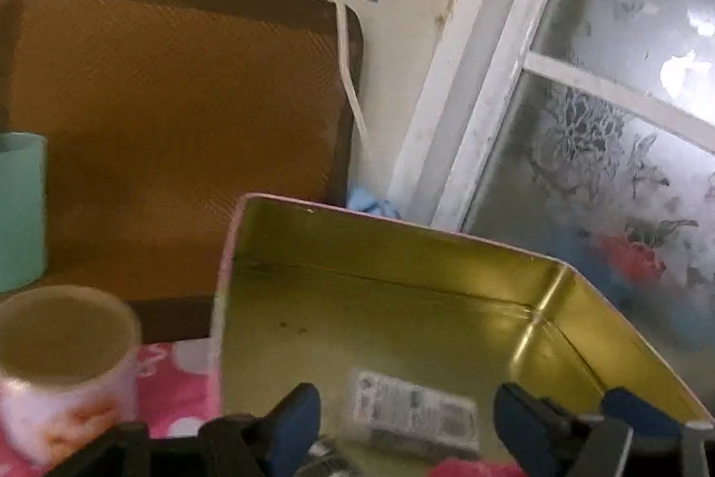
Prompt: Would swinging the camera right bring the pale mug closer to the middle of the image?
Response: no

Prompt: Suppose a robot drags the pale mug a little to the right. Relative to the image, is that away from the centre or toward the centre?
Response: toward the centre

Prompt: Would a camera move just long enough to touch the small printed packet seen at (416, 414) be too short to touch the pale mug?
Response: no

